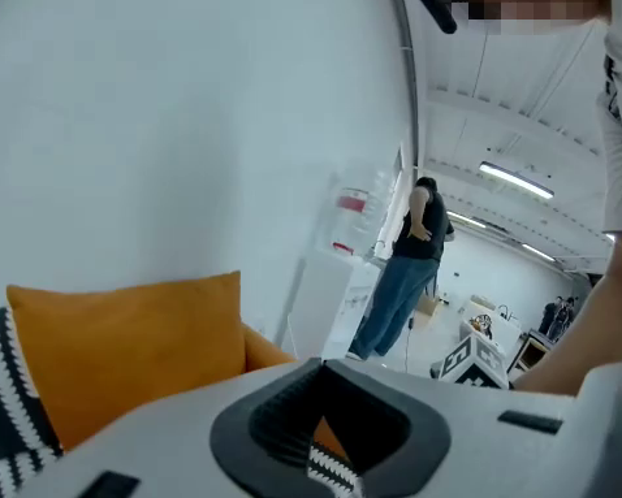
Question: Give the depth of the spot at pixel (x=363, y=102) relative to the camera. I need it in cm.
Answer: 105.9 cm

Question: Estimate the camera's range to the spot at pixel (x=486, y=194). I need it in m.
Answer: 3.148 m

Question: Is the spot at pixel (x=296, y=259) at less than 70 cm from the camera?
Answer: no

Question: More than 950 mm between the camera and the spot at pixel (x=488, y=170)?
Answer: yes

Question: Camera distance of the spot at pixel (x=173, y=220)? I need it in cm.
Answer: 47.5 cm

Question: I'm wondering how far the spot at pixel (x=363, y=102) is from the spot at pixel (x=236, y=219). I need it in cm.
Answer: 107.7 cm

